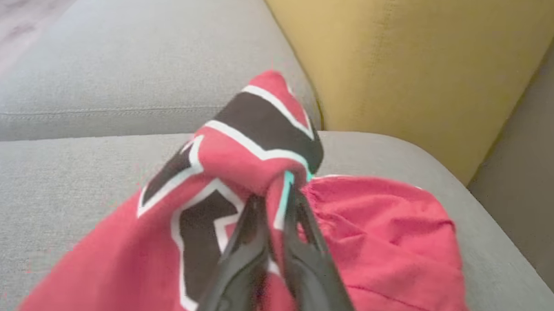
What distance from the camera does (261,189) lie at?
91 millimetres

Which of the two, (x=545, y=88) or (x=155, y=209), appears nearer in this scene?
(x=155, y=209)

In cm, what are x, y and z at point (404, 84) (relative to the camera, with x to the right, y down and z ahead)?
(19.0, -10.5, 51.2)

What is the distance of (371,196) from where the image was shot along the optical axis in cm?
27.6

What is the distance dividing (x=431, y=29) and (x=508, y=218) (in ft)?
1.309

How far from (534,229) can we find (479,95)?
0.851 feet

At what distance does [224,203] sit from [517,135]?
66.3 centimetres

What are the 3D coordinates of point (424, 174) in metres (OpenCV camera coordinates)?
(0.175, 0.023, 0.404)

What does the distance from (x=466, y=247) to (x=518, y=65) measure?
36.9 cm

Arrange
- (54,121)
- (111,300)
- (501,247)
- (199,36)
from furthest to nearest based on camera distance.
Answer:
1. (199,36)
2. (54,121)
3. (501,247)
4. (111,300)

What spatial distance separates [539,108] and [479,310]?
45.2cm

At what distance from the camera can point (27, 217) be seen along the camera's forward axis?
275mm

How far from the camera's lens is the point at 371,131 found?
565mm

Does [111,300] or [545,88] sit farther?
[545,88]

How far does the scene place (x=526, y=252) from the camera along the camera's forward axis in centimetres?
59.9

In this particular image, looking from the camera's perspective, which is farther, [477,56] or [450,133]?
[450,133]

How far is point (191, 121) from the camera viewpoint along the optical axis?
0.540 metres

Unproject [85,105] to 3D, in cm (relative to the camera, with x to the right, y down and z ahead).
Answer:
(-29.1, -7.6, 51.2)

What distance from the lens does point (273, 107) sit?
101 millimetres

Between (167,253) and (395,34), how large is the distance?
0.463m

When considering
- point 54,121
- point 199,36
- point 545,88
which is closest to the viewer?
point 54,121

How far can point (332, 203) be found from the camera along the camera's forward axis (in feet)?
0.840

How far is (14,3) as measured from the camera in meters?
2.064
